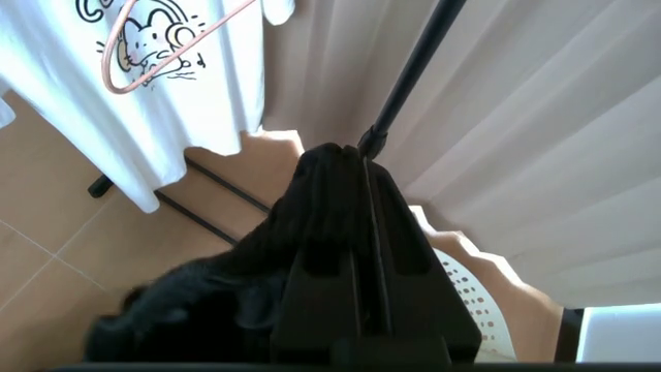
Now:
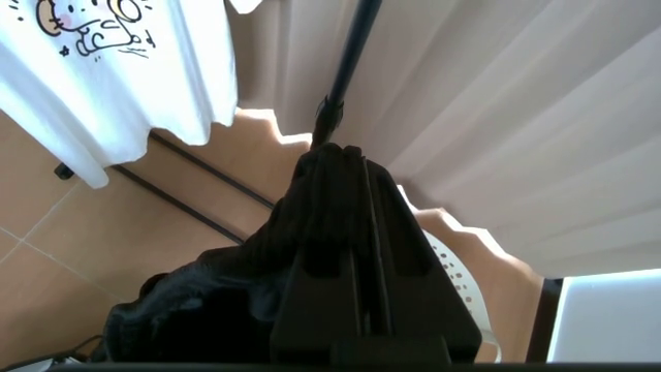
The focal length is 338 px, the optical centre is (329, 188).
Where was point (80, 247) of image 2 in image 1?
[108, 264]
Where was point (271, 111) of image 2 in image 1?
[295, 131]
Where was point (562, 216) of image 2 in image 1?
[582, 244]
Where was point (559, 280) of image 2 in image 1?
[579, 310]
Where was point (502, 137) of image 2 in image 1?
[523, 166]
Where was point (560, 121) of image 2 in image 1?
[580, 151]
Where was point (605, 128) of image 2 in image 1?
[626, 159]
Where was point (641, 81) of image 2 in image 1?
out of view
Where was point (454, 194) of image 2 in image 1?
[473, 220]
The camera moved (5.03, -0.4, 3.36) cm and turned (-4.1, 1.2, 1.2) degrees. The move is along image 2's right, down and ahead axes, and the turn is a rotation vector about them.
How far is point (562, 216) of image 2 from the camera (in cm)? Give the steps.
Same point in image 1: (582, 244)
Lens distortion: small
Corrected for the turn = (582, 244) rotated by (4.1, -1.2, -1.2) degrees = (570, 214)
Disparity in x = 570 − 562 = 8 px, too small to triangulate
Depth by eye ≈ 96.5 cm
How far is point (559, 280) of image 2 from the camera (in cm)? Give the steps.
Same point in image 1: (579, 310)
Lens distortion: small
Corrected for the turn = (579, 310) rotated by (4.1, -1.2, -1.2) degrees = (565, 277)
Disparity in x = 565 − 559 = 6 px, too small to triangulate
Depth by eye ≈ 126.0 cm
